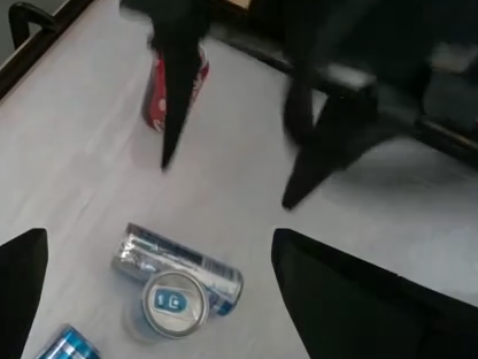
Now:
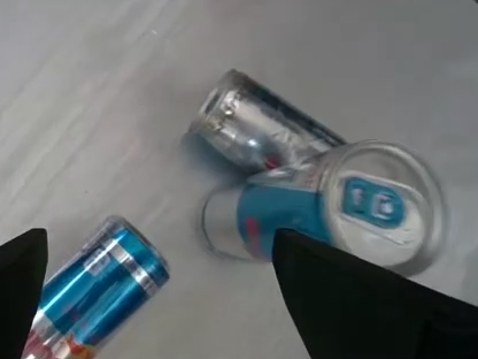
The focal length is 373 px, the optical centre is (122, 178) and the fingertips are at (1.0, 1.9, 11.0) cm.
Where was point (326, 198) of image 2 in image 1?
[148, 302]
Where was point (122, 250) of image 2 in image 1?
[68, 345]
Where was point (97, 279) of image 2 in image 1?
out of view
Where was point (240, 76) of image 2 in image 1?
[135, 226]
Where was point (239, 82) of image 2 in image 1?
[133, 231]
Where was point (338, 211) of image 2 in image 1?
[153, 308]
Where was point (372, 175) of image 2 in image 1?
[168, 286]
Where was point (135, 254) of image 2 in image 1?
[76, 347]
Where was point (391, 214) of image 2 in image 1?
[178, 305]
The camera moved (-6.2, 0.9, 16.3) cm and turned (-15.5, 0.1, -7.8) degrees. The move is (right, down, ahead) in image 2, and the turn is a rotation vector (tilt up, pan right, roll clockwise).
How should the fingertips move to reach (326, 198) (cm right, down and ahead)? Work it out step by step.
Match in image 1: (148, 302)
Lens distortion: small
Without the rotation = (148, 302) rotated by (15.5, -0.1, 7.8) degrees = (137, 199)
Parallax in x = 137 - 326 = -189 px
Pixels from centre = 137 - 122 = 15 px
Depth = (focal length × move right - pixels from centre × move ahead) / parallax = (373 × (-6.2) - 15 × 16.3) / (-189) = (-2312.6 - 244.5) / (-189) = -2557.1 / (-189) = 13.5 cm
Right of the camera = (x - centre x) × depth / focal length = (326 - 122) × 13.5 / 373 = 7.4 cm
Down from the camera = (y - centre y) × depth / focal length = (198 - 178) × 13.5 / 373 = 0.7 cm
Offset = (right, down, depth) - fingertips = (7.4, 0.7, 13.5) - (1.0, 1.9, 11.0) = (6.4, -1.2, 2.5) cm
Would the fingertips close on that exact spot? no
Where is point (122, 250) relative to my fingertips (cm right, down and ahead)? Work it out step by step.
Match in image 1: (68, 345)
Lens distortion: small
Without the rotation = (68, 345) rotated by (15.5, -0.1, 7.8) degrees = (57, 227)
Parallax in x = 57 - 122 = -65 px
Pixels from centre = 57 - 122 = -65 px
Depth = (focal length × move right - pixels from centre × move ahead) / parallax = (373 × (-6.2) - (-65) × 16.3) / (-65) = (-2312.6 - (-1059.5)) / (-65) = -1253.1 / (-65) = 19.3 cm
Right of the camera = (x - centre x) × depth / focal length = (122 - 122) × 19.3 / 373 = 0.0 cm
Down from the camera = (y - centre y) × depth / focal length = (250 - 178) × 19.3 / 373 = 3.7 cm
Offset = (right, down, depth) - fingertips = (0.0, 3.7, 19.3) - (1.0, 1.9, 11.0) = (-1.0, 1.8, 8.3) cm
Would the fingertips close on that exact spot? no
